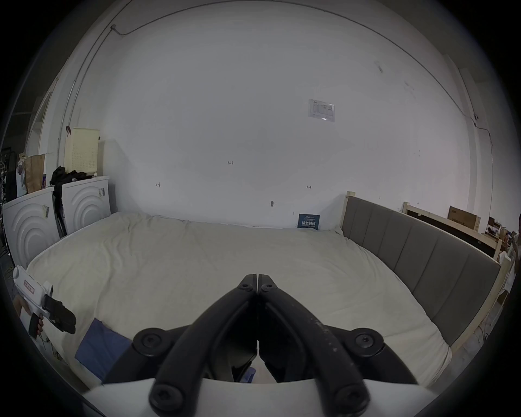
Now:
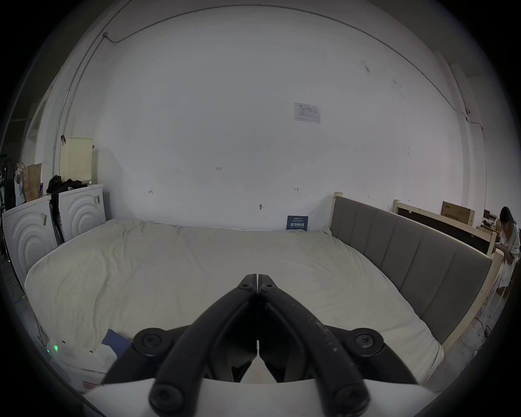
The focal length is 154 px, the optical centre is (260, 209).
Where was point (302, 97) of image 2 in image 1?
[317, 93]
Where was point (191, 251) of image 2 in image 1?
[201, 247]
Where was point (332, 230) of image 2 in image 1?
[343, 230]
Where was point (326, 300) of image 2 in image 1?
[343, 302]
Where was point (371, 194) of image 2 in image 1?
[382, 195]
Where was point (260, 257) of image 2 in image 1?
[274, 256]
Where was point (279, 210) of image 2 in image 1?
[291, 208]
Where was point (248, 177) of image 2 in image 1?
[261, 173]
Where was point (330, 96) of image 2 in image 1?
[345, 94]
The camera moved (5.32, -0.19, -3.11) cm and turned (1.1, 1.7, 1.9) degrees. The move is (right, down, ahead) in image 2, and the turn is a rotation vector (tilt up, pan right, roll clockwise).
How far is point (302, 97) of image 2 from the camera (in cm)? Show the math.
In image 1: (317, 93)
Lens distortion: too large to triangulate
Depth: about 102.9 cm
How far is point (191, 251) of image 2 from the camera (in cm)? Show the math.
In image 1: (201, 247)
Lens distortion: too large to triangulate
Depth: about 76.0 cm
